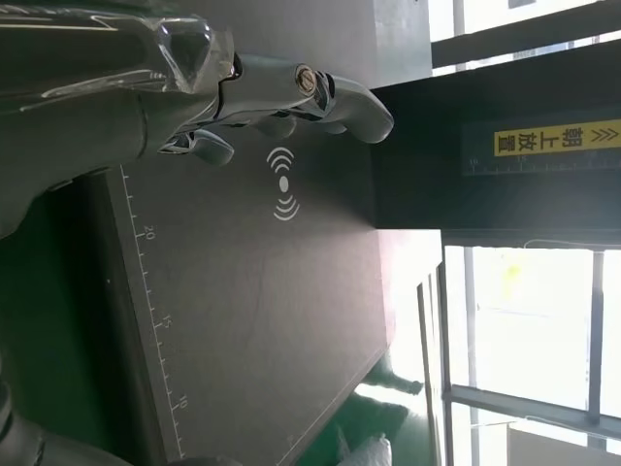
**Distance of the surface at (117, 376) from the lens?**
21.0 cm

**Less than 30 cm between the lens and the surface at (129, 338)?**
yes

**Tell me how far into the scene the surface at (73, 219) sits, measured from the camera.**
18.9 cm

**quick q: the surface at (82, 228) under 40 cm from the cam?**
yes

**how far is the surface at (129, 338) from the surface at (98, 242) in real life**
5.2 cm

